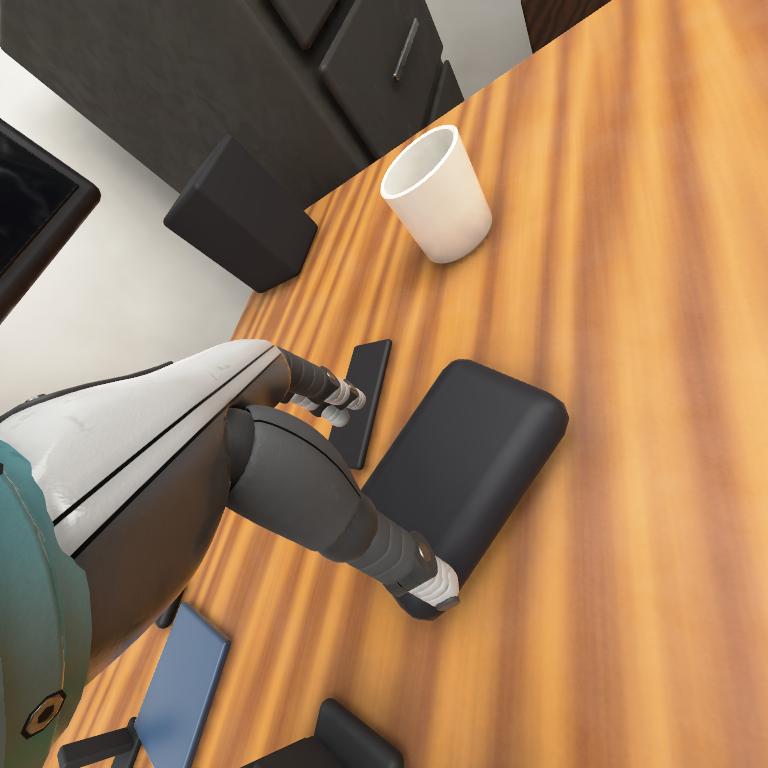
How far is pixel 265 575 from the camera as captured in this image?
0.282m

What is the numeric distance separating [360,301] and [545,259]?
0.207 metres

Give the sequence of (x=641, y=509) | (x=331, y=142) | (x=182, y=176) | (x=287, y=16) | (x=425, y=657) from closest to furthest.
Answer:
(x=641, y=509)
(x=425, y=657)
(x=287, y=16)
(x=331, y=142)
(x=182, y=176)

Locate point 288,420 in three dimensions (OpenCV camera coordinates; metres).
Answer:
(-0.027, 0.010, 0.087)

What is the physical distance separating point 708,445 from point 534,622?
12.0 centimetres

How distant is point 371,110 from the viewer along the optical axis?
60.8 centimetres

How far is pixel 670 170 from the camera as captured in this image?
8.54 inches

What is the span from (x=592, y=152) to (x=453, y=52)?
2.129 meters

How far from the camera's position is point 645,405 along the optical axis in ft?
0.552

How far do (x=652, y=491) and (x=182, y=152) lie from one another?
3.052 ft

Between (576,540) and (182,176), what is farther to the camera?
(182,176)

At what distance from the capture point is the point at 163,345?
2.652ft

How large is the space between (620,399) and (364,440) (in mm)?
181

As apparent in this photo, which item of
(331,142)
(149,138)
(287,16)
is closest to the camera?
(287,16)

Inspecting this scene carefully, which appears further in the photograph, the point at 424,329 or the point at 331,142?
the point at 331,142

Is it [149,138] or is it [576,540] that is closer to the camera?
[576,540]

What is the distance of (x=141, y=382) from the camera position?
0.068 meters

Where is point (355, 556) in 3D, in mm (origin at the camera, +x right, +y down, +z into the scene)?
(-9, 54, 97)

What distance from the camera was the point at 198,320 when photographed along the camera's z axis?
879 millimetres

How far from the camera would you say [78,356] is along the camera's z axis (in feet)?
2.238

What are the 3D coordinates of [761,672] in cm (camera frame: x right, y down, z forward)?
(13.7, 10.5, 11.4)

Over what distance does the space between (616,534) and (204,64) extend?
0.807 metres

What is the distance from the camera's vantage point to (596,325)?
0.202 meters
